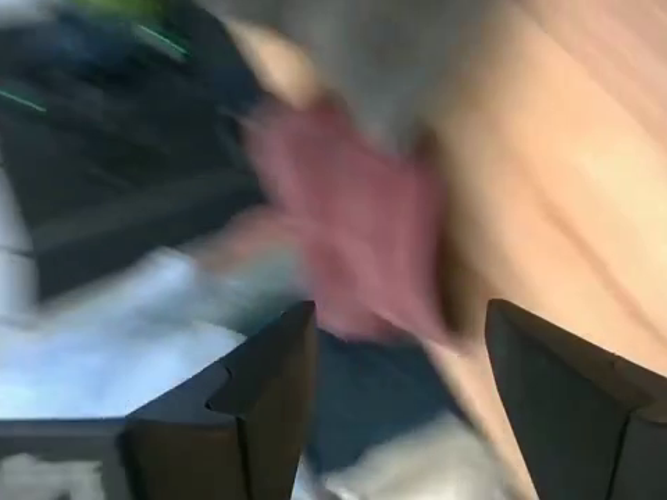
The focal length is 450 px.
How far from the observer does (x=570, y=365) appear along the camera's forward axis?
6.8cm

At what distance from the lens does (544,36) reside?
0.142 m

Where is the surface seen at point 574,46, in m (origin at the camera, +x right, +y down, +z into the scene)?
(0.075, -0.063, 0.134)

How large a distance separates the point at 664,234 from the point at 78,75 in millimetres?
895

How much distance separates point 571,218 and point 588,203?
10 mm

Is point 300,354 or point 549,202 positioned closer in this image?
point 300,354

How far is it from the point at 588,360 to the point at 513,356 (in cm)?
1.9

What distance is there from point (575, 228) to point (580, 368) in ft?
0.362

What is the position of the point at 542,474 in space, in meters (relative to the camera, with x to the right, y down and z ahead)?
(0.038, 0.040, 0.078)

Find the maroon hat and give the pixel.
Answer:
(357, 221)

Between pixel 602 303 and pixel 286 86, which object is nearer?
pixel 602 303

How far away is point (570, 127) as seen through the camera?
0.480 feet

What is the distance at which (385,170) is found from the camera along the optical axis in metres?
0.266

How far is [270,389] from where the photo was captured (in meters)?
0.068

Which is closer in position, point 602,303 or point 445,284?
point 602,303

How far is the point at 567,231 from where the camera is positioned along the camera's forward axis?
0.165 meters

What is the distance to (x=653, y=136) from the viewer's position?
0.403 ft

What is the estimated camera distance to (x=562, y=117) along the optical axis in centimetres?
14.8
